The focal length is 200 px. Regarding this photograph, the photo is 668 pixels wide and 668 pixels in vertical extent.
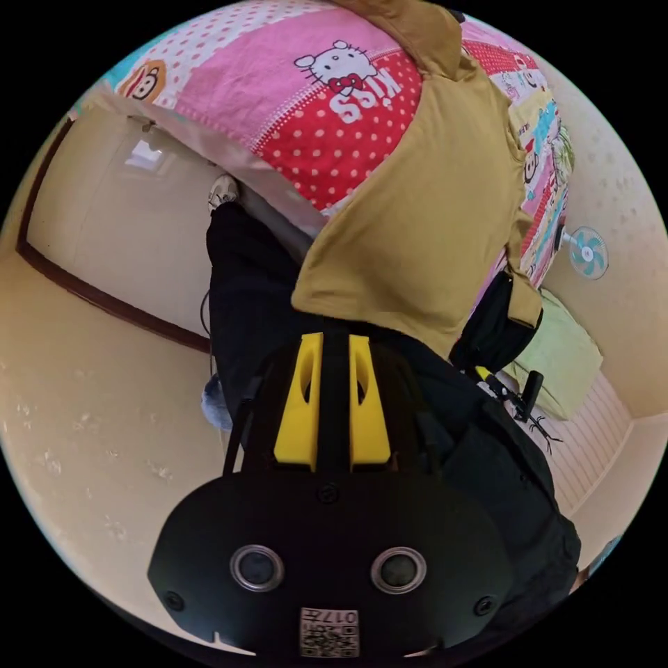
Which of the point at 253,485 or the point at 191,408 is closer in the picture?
the point at 253,485

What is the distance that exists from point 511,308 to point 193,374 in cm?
119.5

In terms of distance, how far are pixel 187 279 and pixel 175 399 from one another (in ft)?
1.579

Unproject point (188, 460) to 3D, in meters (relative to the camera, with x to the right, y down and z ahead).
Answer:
(-0.494, 0.399, 0.463)

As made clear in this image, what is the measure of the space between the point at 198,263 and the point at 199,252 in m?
0.044

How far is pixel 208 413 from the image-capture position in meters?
0.468

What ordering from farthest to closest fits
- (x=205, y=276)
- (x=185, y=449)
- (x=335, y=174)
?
1. (x=205, y=276)
2. (x=185, y=449)
3. (x=335, y=174)

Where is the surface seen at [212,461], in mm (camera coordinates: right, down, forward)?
(-438, 424, 525)

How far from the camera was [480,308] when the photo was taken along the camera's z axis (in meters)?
0.528

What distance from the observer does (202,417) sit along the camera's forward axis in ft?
1.999

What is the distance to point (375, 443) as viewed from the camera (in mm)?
66

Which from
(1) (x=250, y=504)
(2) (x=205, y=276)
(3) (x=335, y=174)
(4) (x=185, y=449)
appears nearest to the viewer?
(1) (x=250, y=504)

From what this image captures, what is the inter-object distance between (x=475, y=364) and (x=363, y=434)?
66.9 centimetres

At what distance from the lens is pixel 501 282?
1.634ft

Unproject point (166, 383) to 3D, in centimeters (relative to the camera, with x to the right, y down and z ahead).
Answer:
(-65.3, 16.5, 56.7)

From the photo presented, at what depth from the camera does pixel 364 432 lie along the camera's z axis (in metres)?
0.069

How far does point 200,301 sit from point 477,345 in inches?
42.69

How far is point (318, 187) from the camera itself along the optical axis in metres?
0.180

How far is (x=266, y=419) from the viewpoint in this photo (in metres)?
0.072

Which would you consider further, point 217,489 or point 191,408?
point 191,408

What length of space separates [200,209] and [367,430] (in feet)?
2.788

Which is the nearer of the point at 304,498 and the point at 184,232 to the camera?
the point at 304,498

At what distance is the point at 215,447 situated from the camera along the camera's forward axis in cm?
57.1
